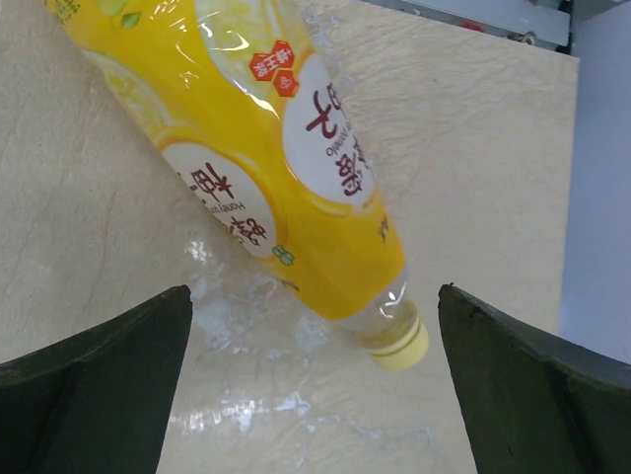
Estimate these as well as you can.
which farther the yellow-labelled bottle at [255, 149] vs pixel [261, 406]:
pixel [261, 406]
pixel [333, 413] camera distance:
0.220 m
depth reading for pixel [66, 419]:
0.075 m
d_depth(pixel [486, 212], pixel [47, 439]):
0.182 m
